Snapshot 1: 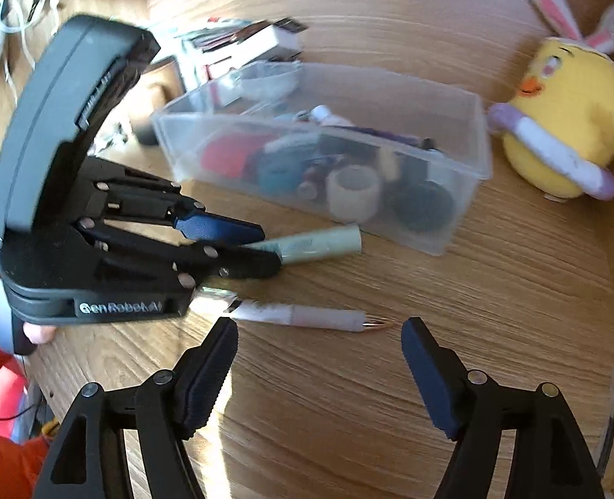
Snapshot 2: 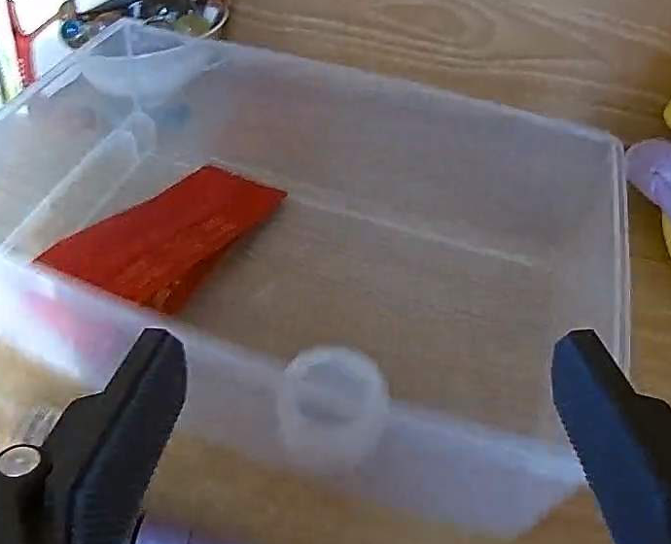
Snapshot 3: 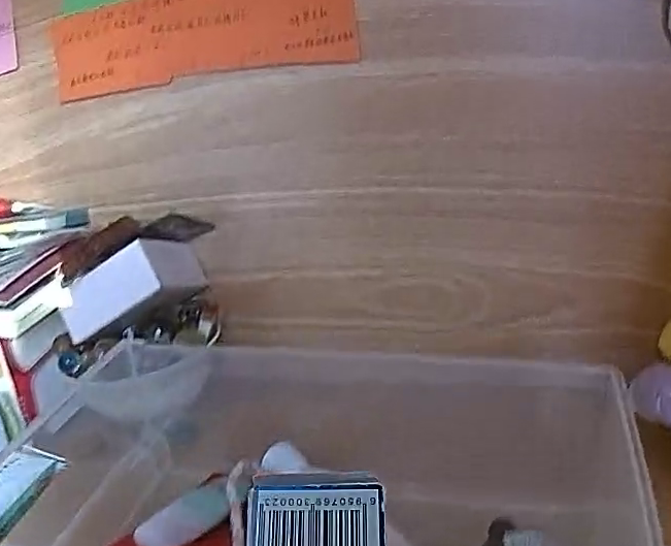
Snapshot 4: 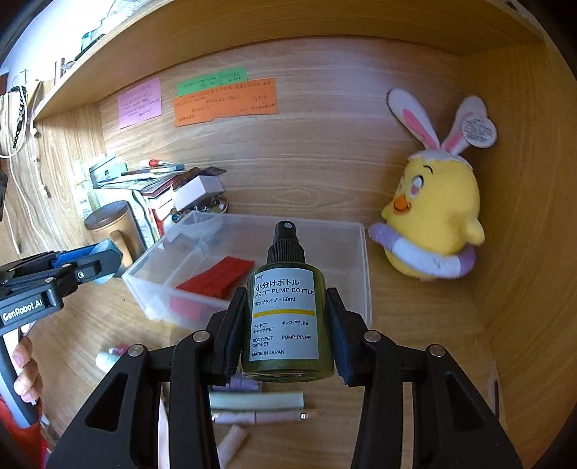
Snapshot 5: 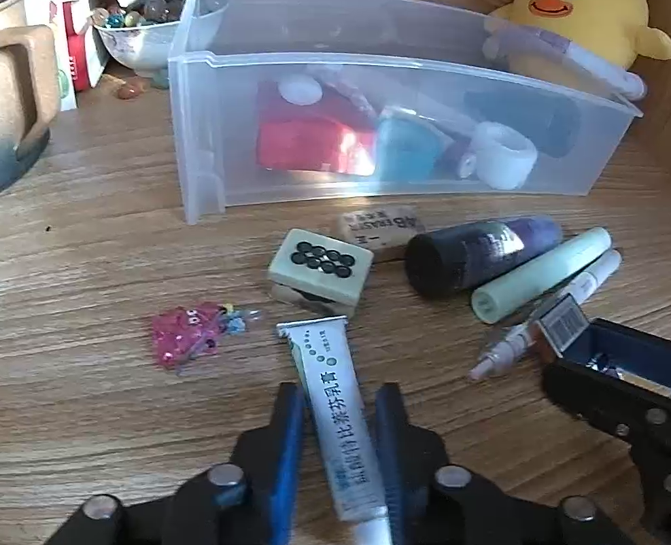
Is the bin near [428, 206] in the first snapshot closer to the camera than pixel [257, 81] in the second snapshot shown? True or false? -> True
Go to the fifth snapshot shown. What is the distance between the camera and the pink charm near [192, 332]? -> 0.130 metres
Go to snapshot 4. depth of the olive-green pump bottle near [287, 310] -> 0.086 metres
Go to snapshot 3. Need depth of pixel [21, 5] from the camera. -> 0.385 metres
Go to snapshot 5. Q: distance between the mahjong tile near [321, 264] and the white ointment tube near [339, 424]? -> 0.056 metres
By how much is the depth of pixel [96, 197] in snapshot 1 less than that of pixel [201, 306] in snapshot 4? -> 0.077 metres
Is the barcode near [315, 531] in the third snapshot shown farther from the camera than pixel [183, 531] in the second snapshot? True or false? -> False
